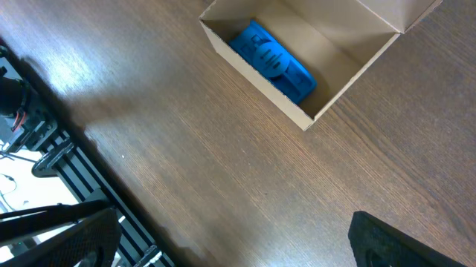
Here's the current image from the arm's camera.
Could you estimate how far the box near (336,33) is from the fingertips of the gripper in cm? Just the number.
34

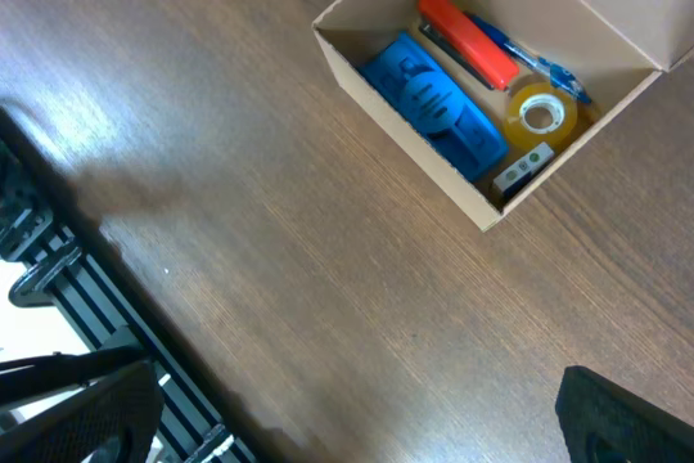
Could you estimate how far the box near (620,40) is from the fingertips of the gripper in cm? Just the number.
29

